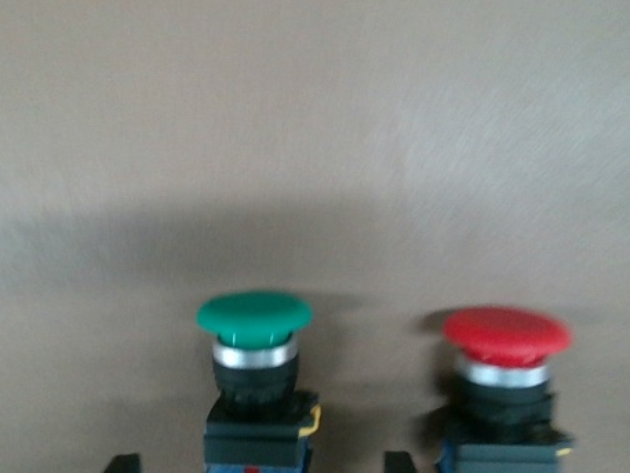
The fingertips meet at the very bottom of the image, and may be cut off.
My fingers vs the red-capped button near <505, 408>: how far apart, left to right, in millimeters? It's 77 mm to the right.
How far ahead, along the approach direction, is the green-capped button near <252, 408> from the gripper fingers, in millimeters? Looks like 16 mm.
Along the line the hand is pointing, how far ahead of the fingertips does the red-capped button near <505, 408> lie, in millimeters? Close to 5 mm.
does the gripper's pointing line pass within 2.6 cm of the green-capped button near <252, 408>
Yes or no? yes
